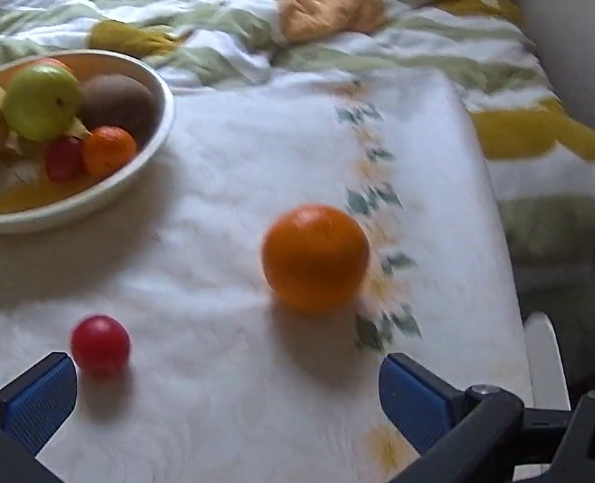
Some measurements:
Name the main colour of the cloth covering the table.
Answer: White
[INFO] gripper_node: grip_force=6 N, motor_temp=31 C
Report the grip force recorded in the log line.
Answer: The grip force recorded is 6 N.
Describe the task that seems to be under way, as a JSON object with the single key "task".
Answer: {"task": "picking up fruit from a table"}
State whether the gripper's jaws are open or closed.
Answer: Open
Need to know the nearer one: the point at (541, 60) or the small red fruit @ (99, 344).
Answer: The small red fruit @ (99, 344)
